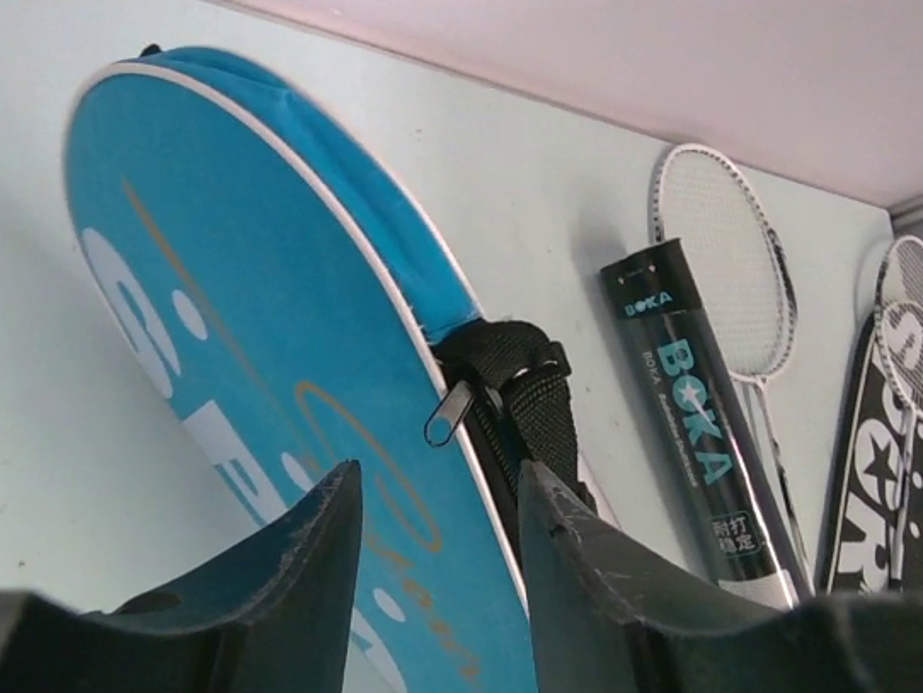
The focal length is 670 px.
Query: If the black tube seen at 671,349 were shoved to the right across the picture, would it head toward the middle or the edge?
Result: The edge.
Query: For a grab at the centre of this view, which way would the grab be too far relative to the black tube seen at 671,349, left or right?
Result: Left.
